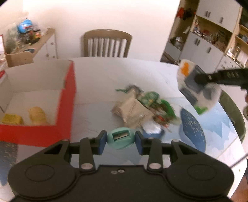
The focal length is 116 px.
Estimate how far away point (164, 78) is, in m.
0.48
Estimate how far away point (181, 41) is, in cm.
230.2
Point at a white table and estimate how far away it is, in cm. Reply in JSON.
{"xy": [108, 70], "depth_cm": 45.0}
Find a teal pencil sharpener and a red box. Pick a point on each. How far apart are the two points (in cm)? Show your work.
Teal pencil sharpener: at (119, 138), depth ≈ 12.6 cm
Red box: at (66, 99), depth ≈ 22.4 cm
Gap across the image ≈ 12.5 cm
Depth gap = 22.4 - 12.6 = 9.8 cm
Straight-line distance = √(gap across the image² + depth gap²) = √(12.5² + 9.8²) = 15.9 cm
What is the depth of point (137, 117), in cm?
28.1
